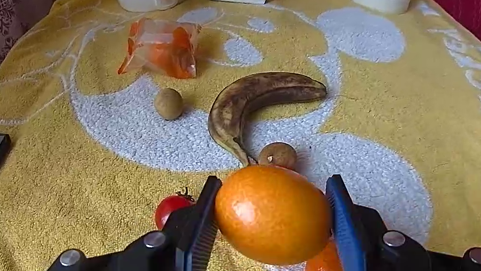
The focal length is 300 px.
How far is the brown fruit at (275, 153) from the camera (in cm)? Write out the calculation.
Physical size ≈ 2.7 cm
Endpoints: (260, 151), (297, 158)
Size in pixels = √((297 − 260)² + (158 − 151)²) = 38 px
Depth = focal length × physical size / size in pixels = 300 × 2.7 / 38 = 21.3 cm
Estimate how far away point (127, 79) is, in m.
0.294
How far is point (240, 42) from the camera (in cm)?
35.1
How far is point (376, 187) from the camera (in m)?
0.217
